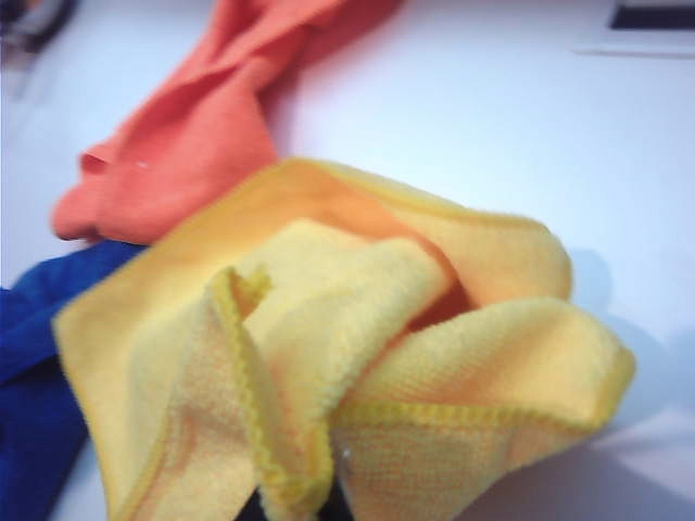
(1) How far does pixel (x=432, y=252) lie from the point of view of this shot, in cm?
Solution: 15.0cm
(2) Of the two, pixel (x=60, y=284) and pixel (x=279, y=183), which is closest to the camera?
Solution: pixel (x=279, y=183)
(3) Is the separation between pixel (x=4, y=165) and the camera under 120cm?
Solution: yes
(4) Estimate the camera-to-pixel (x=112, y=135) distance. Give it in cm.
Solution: 38.1cm
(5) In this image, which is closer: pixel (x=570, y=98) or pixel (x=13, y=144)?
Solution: pixel (x=570, y=98)
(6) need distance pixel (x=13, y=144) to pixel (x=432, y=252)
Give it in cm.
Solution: 51.8cm
